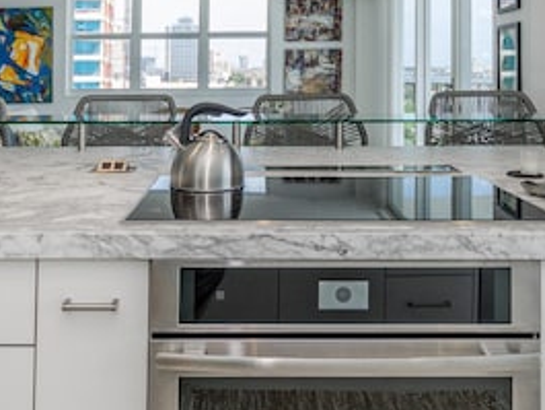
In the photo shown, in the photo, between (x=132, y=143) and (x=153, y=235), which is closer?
(x=153, y=235)

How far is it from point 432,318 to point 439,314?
0.03 feet

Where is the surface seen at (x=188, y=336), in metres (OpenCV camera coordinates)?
(-0.11, 0.18, 1.08)

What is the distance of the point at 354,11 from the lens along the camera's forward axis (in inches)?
365

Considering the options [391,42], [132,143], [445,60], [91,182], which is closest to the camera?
[91,182]

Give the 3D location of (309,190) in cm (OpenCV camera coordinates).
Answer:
(8, -3, 149)

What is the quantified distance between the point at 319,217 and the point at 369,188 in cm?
34

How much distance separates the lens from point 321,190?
1.49 m

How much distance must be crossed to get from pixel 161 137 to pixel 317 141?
55 cm

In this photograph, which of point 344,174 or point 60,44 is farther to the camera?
point 60,44

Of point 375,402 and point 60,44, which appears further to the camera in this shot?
point 60,44

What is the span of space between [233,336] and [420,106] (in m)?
6.25

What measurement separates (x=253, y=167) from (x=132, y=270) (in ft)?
2.78

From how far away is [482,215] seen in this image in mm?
1145

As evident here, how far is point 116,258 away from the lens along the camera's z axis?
1.09 m

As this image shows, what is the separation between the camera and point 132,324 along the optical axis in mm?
1089

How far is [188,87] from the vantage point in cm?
1002

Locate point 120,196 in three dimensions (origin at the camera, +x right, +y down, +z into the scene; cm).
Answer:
(-27, -2, 142)

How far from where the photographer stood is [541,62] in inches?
162

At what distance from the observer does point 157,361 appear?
1085mm

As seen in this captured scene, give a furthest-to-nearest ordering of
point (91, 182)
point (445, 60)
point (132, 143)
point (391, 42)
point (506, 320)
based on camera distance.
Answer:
1. point (391, 42)
2. point (445, 60)
3. point (132, 143)
4. point (91, 182)
5. point (506, 320)

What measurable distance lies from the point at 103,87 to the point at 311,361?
31.7ft

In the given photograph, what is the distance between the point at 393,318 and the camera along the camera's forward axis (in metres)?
1.05
